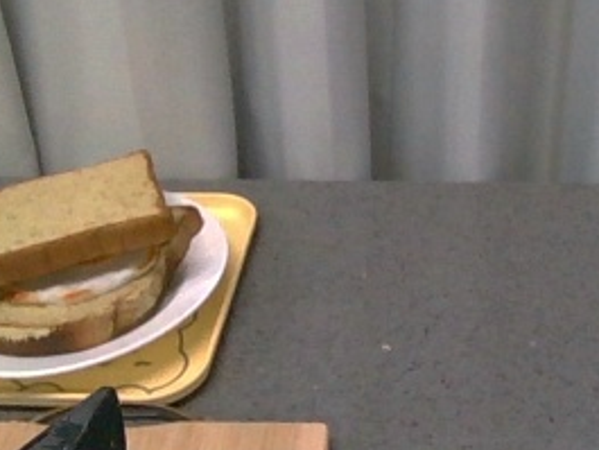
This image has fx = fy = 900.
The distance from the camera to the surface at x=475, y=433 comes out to 0.483 m.
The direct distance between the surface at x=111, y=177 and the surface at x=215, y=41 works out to 0.175 m.
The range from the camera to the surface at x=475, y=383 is 0.518 m.
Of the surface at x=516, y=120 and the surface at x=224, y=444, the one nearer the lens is the surface at x=224, y=444.
